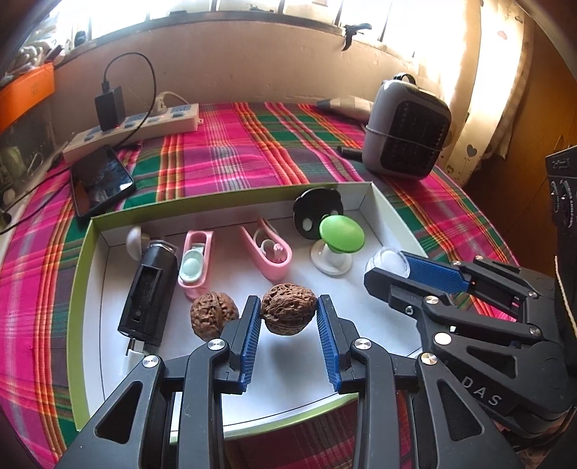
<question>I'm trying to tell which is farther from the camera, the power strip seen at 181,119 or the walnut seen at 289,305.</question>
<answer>The power strip.</answer>
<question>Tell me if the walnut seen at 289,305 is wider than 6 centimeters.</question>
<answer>No.</answer>
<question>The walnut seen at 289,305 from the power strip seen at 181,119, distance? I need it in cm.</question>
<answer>30.7 centimeters.</answer>
